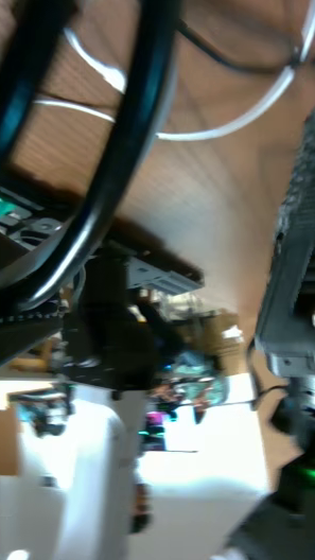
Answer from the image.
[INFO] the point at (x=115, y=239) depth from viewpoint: 37.6 cm
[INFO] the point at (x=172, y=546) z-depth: 331.7 cm
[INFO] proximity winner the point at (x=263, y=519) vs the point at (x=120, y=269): the point at (x=263, y=519)
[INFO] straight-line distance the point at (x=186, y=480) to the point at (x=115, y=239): 381.9 cm
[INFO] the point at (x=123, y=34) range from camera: 19.2 cm
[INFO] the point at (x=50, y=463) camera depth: 439.4 cm
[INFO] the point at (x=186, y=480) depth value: 350.4 cm
